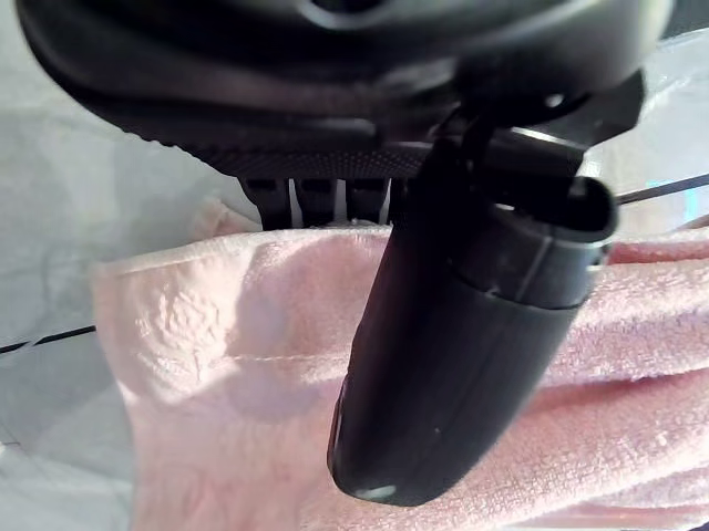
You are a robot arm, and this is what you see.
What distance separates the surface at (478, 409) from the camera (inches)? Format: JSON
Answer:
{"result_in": 2.6}
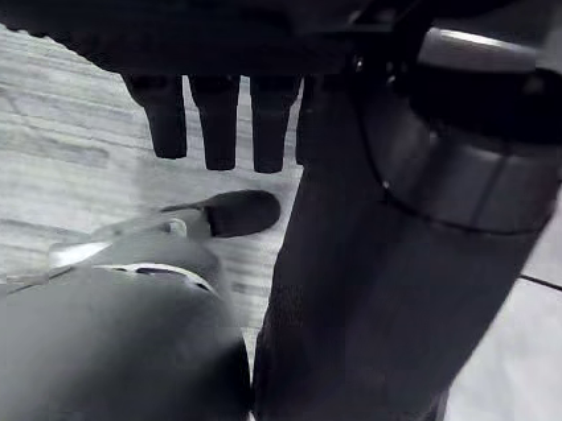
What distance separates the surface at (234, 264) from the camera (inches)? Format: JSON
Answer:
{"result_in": 24.7}
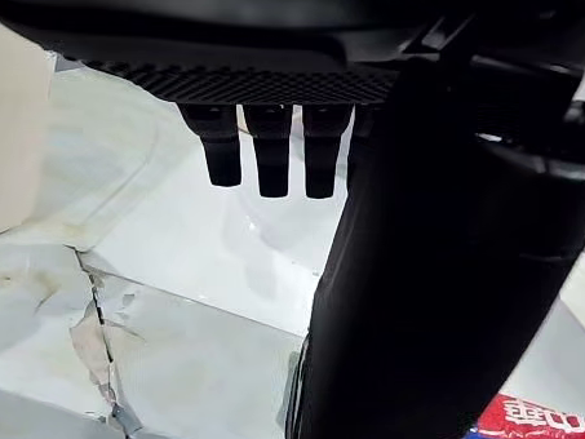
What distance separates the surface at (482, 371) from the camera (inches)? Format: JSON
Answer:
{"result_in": 2.5}
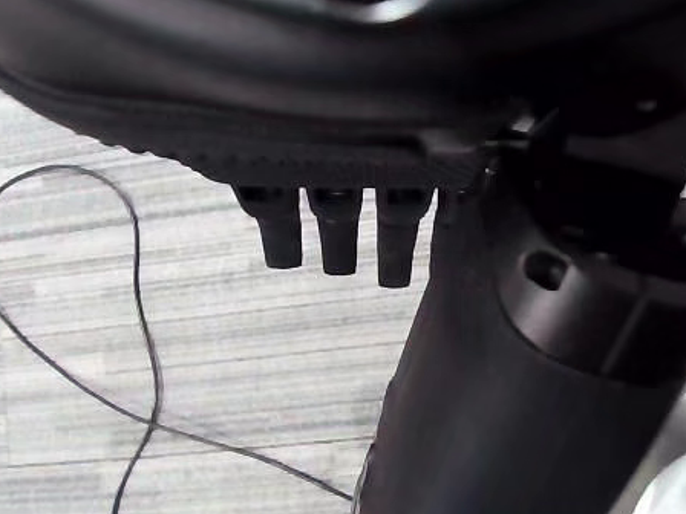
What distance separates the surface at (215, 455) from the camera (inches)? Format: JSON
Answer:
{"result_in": 24.6}
